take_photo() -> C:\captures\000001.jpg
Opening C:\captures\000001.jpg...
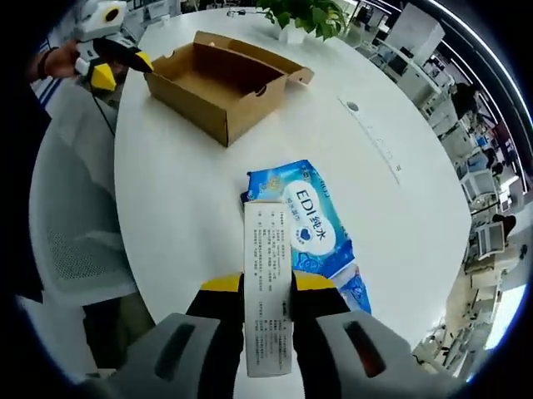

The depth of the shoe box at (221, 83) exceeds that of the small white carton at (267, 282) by 25.9 cm.
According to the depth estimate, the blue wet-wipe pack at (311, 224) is 22.3 cm from the camera.
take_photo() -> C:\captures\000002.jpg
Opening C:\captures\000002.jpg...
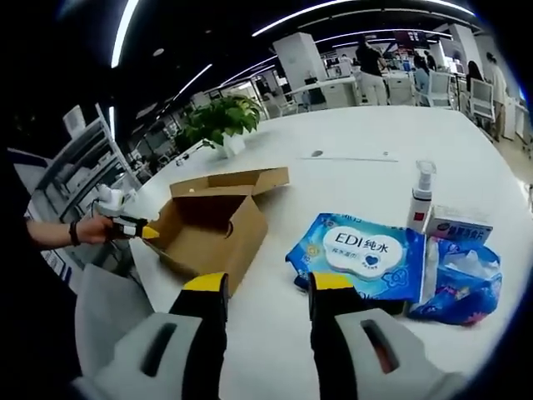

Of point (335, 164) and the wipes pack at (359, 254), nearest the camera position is the wipes pack at (359, 254).
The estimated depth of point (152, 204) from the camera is 80.7 cm.
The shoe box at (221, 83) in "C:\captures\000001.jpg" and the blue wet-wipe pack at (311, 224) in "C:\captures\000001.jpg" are 37.3 cm apart.
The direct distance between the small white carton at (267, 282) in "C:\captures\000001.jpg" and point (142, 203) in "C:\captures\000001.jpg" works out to 25.5 cm.
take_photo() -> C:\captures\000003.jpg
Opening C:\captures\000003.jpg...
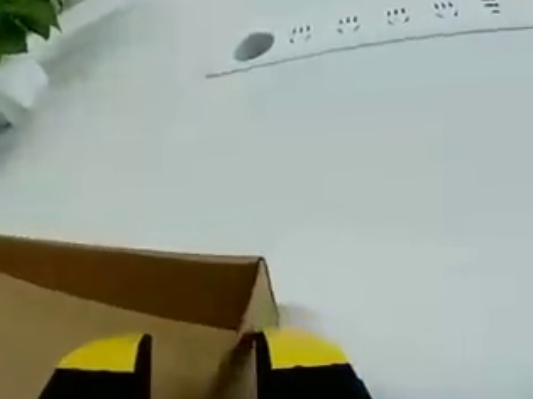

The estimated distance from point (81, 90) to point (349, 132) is 38.6 cm.
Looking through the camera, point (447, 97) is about 19.7 cm away.
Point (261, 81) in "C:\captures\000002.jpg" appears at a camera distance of 520.8 cm.
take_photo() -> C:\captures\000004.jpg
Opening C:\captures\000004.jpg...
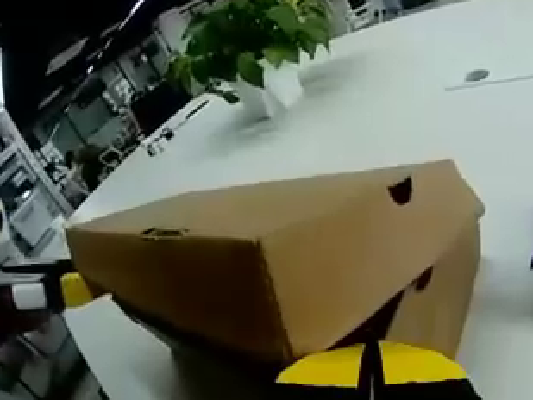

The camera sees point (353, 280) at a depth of 11.0 cm.
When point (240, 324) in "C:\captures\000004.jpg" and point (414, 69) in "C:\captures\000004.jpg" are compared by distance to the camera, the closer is point (240, 324) in "C:\captures\000004.jpg".
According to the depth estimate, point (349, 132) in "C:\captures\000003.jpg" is 21.3 cm from the camera.
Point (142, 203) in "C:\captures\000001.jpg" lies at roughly 23.4 cm from the camera.
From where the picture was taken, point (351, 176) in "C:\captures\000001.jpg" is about 31.2 cm away.
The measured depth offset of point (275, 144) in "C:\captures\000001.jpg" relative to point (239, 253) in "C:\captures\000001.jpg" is 7.2 cm.
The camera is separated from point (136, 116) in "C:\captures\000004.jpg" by 303.4 cm.
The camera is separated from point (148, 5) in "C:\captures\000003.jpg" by 51.5 cm.
